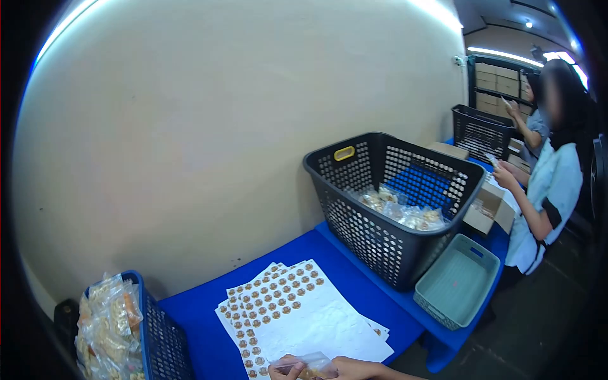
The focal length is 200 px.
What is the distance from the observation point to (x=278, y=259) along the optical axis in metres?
0.753

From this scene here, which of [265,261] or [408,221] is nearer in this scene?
[408,221]

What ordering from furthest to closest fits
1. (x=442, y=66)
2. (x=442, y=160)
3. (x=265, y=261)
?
1. (x=442, y=66)
2. (x=265, y=261)
3. (x=442, y=160)

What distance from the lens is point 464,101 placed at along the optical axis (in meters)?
1.380

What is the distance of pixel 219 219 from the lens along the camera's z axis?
2.160ft

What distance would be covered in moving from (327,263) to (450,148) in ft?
4.536

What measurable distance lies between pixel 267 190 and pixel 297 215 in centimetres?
17.9

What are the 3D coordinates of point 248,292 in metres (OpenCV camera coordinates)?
(-0.227, 0.409, 0.626)

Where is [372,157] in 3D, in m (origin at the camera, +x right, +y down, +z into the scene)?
(0.292, -0.122, 0.854)

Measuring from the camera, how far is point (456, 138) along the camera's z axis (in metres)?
1.111

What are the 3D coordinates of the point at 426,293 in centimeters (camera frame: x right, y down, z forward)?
(37.7, 35.3, 46.8)

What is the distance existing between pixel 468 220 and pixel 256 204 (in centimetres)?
76.6

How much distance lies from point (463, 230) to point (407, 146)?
42.2 cm

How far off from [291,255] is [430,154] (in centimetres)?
68.1

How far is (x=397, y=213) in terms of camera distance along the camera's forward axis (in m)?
0.763

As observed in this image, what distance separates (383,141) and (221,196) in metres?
0.707

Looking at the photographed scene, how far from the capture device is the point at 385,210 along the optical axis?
31.41 inches

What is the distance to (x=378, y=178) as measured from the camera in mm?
891

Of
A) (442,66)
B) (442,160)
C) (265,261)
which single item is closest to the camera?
(442,160)

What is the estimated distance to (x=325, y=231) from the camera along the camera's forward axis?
0.804 metres

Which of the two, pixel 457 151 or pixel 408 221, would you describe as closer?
pixel 408 221

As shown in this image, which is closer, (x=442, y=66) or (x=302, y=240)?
(x=302, y=240)

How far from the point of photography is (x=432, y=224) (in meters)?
0.579
